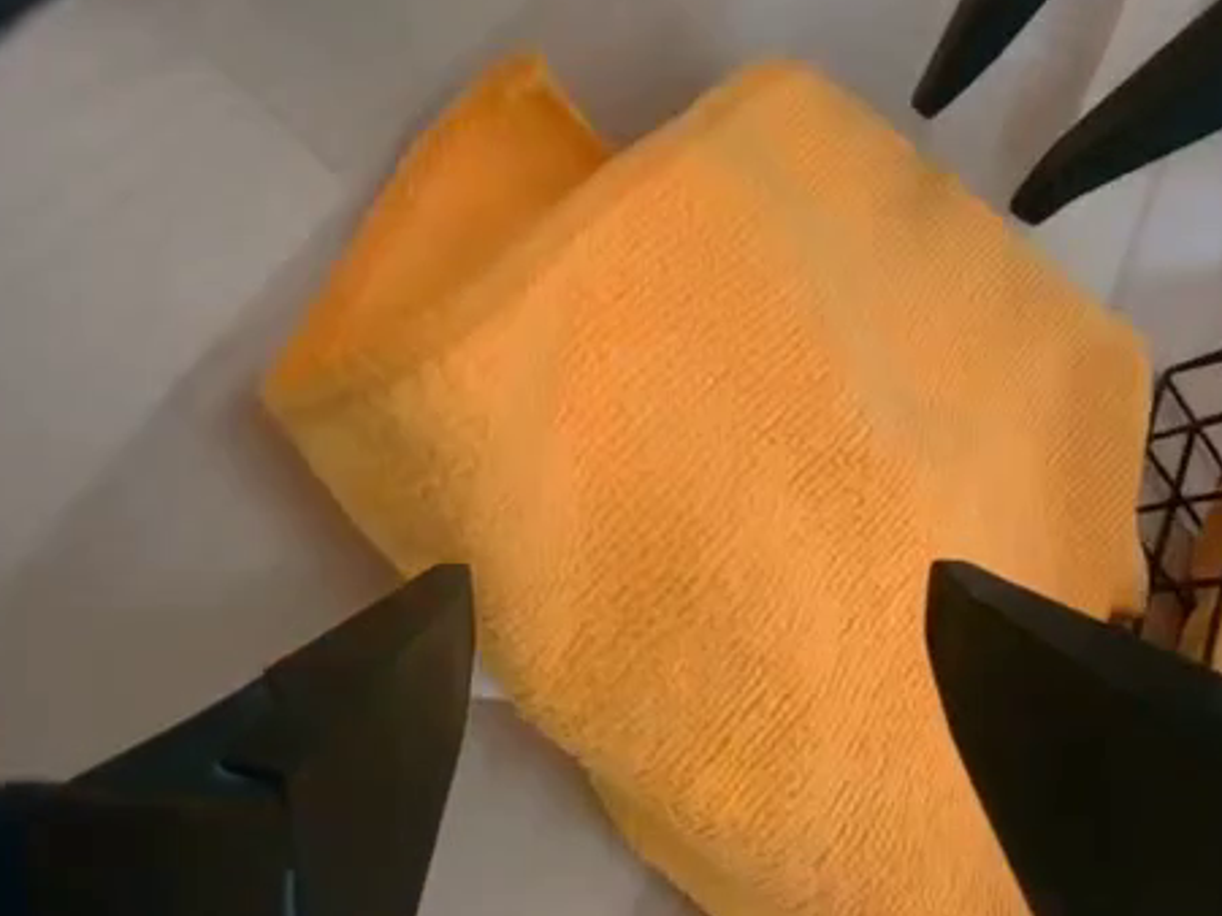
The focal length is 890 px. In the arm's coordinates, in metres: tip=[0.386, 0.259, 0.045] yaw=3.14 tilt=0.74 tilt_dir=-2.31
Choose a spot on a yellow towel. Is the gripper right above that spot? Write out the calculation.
Yellow towel: pixel (694, 378)
Where the gripper would land: (619, 599)
Error right in the picture ≈ 0.014 m
Error up in the picture ≈ 0.034 m
Picture right, in the arm's axes = (cos(yaw), sin(yaw)) = (cos(3.14), sin(3.14)) = (-1.000, 0.002)
Picture up, in the arm's axes = (-sin(yaw), cos(yaw)) = (-0.002, -1.000)
Move = error right × picture right + error up × picture up = 0.014 × (-1.000, 0.002) + 0.034 × (-0.002, -1.000) = (-0.014, -0.034) m
Target = tip + move = (0.386, 0.259) + (-0.014, -0.034) = (0.372, 0.225) m
Distance to move = √((-0.014)² + (-0.034)²) = 0.037 m
Lined up (within 0.02 m)? 0.037 ≥ 0.02, so no
